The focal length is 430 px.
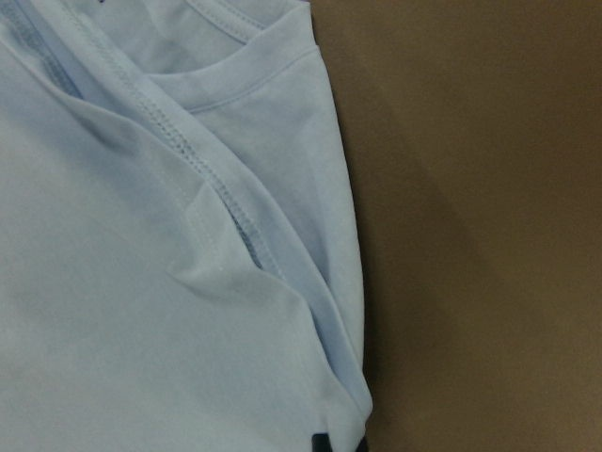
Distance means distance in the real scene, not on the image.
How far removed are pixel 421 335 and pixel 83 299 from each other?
0.522 feet

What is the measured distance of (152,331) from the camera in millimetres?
201

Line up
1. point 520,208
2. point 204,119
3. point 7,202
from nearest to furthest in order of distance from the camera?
point 520,208, point 204,119, point 7,202

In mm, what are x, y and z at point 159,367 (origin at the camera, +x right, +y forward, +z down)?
(-65, 198, 65)

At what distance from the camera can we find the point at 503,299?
175mm

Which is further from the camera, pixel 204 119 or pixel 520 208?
pixel 204 119

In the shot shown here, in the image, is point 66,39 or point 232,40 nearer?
point 232,40

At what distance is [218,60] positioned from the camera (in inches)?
7.44

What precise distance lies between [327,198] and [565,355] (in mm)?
113

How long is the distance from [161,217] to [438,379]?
14.1 cm

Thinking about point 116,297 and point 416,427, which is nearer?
point 416,427

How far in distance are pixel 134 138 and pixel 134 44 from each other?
4.4 cm

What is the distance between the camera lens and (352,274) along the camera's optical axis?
173 mm

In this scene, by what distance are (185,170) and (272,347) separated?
87 mm

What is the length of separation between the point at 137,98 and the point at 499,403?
8.15 inches

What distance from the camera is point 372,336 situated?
0.601 ft

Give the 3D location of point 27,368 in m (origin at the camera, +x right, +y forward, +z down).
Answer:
(-0.133, 0.210, 0.070)

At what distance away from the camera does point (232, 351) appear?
0.608 feet

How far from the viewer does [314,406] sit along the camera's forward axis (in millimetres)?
163

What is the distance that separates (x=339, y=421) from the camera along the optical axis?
0.510ft

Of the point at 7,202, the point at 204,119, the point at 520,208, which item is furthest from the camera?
the point at 7,202

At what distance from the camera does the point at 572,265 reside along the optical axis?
0.170m

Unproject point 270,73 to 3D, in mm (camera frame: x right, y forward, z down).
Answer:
(-14, 185, -64)
